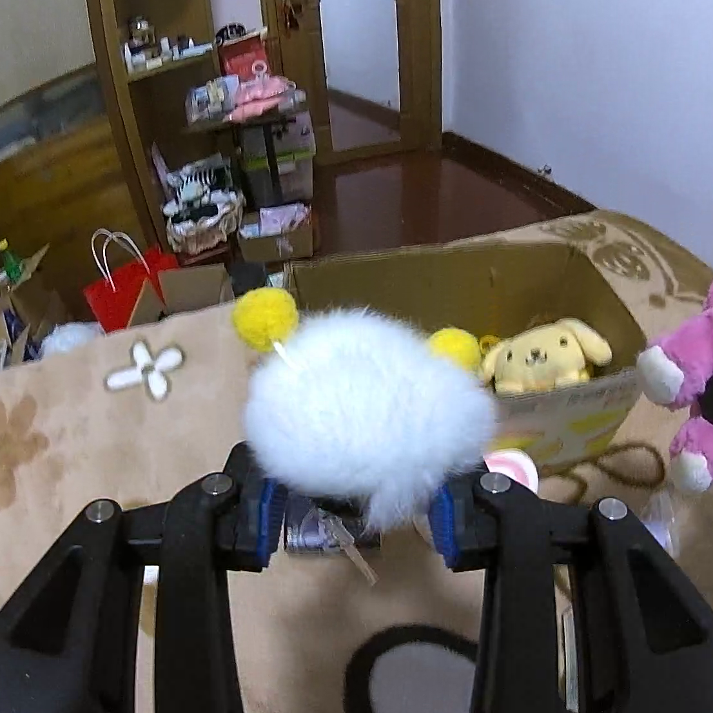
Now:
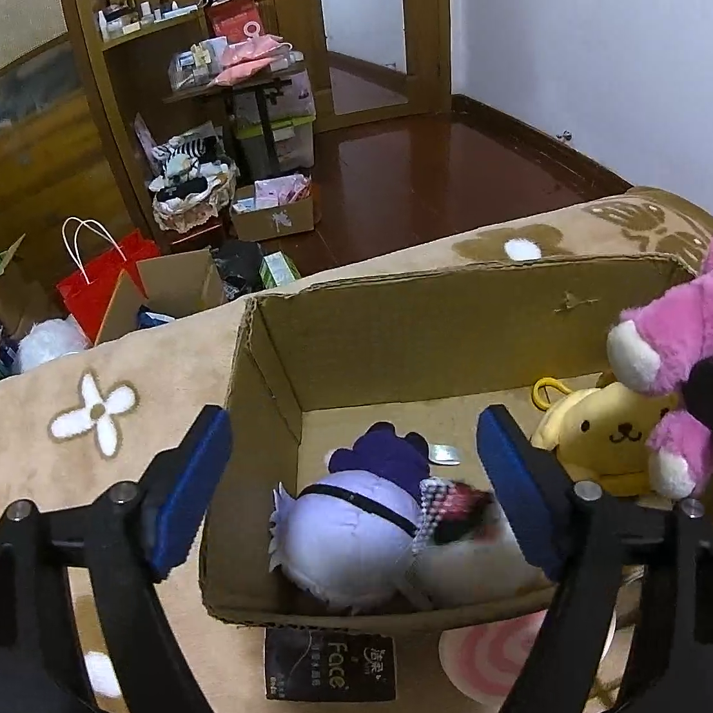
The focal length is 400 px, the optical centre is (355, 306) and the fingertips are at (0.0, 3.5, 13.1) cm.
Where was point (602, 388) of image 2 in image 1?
[522, 333]
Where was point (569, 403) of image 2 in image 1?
[500, 346]
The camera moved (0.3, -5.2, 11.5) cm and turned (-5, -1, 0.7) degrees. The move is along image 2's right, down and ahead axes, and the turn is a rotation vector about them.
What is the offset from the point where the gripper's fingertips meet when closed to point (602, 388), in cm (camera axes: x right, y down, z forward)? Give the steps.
Match in image 1: (522, 333)
Lens distortion: too large to triangulate
Depth by eye ≈ 19.9 cm
Right of the camera ≈ 14.6 cm
Down from the camera ≈ 4.8 cm
Offset = (right, down, depth) - fingertips = (14.6, 4.8, 19.9) - (0.0, 3.5, 13.1) = (14.6, 1.3, 6.8) cm
Between the fingers? no
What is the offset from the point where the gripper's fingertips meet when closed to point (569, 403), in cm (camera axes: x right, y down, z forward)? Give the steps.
Match in image 1: (500, 346)
Lens distortion: too large to triangulate
Depth by eye ≈ 20.2 cm
Right of the camera ≈ 12.4 cm
Down from the camera ≈ 5.6 cm
Offset = (right, down, depth) - fingertips = (12.4, 5.6, 20.2) - (0.0, 3.5, 13.1) = (12.4, 2.1, 7.1) cm
Between the fingers? no
